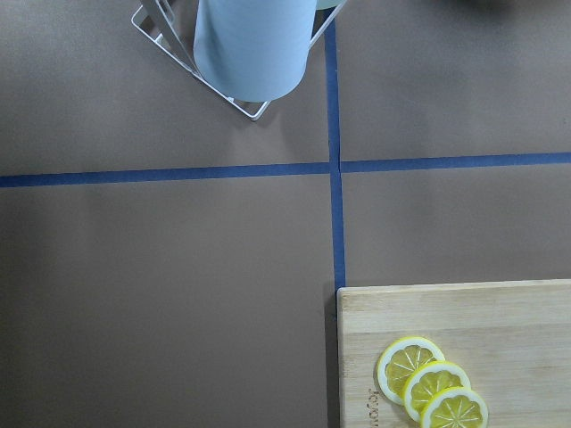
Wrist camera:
distance camera the cup rack @ (181, 48)
Answer in centimeters.
29.0 cm

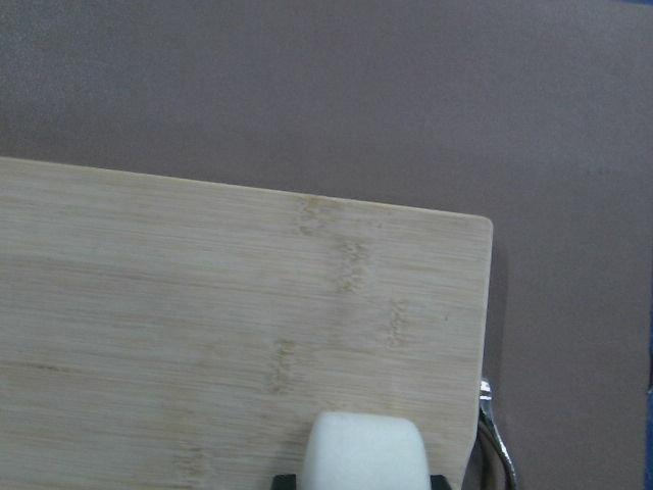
distance camera the bun @ (365, 450)
Answer in centimeters.
13.9 cm

